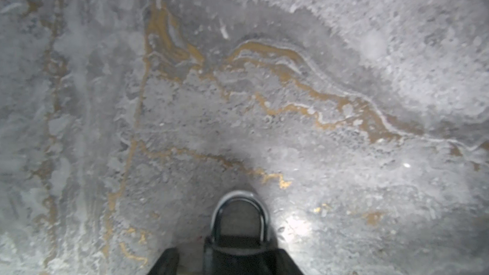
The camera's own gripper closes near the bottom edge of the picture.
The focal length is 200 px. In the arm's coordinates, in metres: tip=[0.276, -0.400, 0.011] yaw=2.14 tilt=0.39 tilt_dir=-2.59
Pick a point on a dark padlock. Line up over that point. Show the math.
Dark padlock: pixel (237, 257)
Going straight down, the gripper lands at: (224, 264)
Error right in the picture: about 0.005 m
Error up in the picture: about 0.008 m
Picture right, in the arm's axes = (cos(yaw), sin(yaw)) = (cos(2.14), sin(2.14)) = (-0.539, 0.842)
Picture up, in the arm's axes = (-sin(yaw), cos(yaw)) = (-0.842, -0.539)
Move = error right * picture right + error up * picture up = 0.005 * (-0.539, 0.842) + 0.008 * (-0.842, -0.539) = (-0.009, 0.000) m
Goal = tip + move = (0.276, -0.400) + (-0.009, 0.000) = (0.267, -0.400) m
Length of the move = sqrt((-0.009)^2 + 0.000^2) = 0.009 m
Lined up before moving (within 0.02 m)? 0.009 < 0.02, so yes
